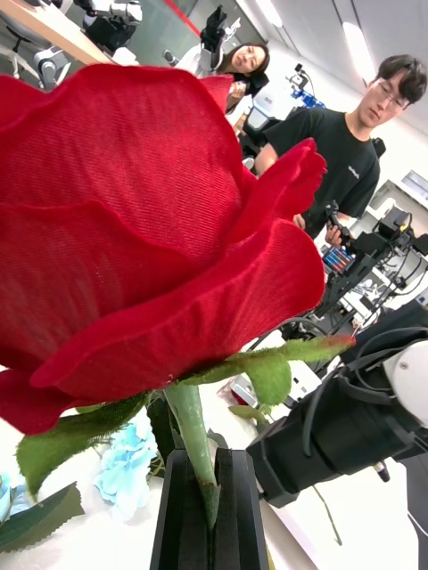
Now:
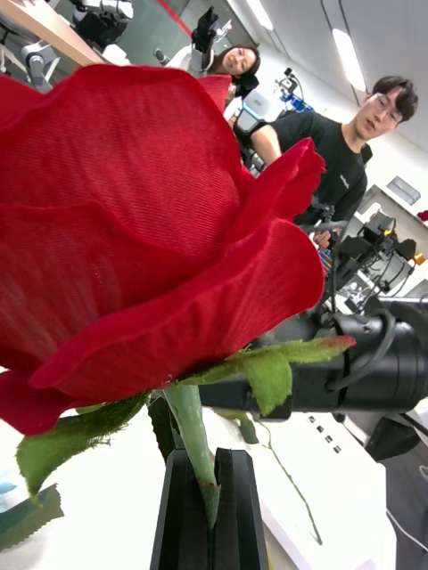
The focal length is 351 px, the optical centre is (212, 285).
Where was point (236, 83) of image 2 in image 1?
[246, 81]
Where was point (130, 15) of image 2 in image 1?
[139, 18]
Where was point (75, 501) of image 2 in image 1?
[94, 500]
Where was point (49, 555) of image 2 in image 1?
[70, 552]
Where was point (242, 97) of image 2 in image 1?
[253, 95]
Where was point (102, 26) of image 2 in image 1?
[111, 30]
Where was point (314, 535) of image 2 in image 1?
[334, 536]
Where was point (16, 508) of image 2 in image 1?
[38, 505]
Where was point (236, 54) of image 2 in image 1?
[245, 52]
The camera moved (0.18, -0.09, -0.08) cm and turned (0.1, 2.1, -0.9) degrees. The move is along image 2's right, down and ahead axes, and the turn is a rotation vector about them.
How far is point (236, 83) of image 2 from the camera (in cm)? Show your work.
In image 1: (246, 81)
Lens distortion: small
Corrected for the turn = (246, 81) rotated by (-0.1, -2.1, 0.9) degrees = (236, 83)
Shift in x = 236 - 236 = 0 px, too small to triangulate
Estimated depth ≈ 214.1 cm
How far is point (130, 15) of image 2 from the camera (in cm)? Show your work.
In image 1: (139, 18)
Lens distortion: too large to triangulate
Estimated depth ≈ 263.6 cm
